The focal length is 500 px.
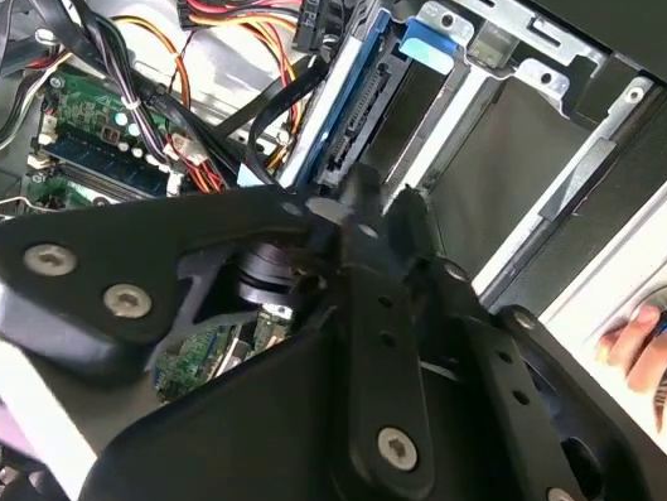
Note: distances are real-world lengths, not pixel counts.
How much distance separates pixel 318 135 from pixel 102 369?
0.126m

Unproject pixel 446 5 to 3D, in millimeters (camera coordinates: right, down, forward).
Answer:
(33, -71, 140)

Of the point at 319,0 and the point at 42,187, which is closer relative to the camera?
the point at 319,0

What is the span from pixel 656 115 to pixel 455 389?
10.8 centimetres

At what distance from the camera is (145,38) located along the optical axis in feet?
0.976

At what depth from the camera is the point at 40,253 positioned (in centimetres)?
7.0

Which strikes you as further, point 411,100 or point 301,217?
point 411,100

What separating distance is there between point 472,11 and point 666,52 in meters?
0.054

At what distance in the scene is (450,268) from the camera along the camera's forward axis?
0.126 m

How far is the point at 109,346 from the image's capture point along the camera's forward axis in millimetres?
65

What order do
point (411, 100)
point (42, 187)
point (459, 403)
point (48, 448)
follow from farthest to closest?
point (42, 187)
point (411, 100)
point (459, 403)
point (48, 448)

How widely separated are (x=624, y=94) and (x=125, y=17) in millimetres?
258

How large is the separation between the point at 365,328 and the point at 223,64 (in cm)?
27.0

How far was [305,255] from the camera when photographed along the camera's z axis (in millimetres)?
110

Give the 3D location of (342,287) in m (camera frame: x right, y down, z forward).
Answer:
(0.002, 0.007, 0.095)

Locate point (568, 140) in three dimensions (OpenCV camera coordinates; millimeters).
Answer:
(90, -42, 188)

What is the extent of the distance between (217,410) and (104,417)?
0.56 inches

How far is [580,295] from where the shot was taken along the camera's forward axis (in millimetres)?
395

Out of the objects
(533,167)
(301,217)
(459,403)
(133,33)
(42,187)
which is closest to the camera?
(459,403)

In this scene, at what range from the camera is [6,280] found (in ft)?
0.210

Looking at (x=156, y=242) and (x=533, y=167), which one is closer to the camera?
(x=156, y=242)

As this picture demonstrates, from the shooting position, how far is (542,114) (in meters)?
0.222

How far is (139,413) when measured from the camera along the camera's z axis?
0.220 feet
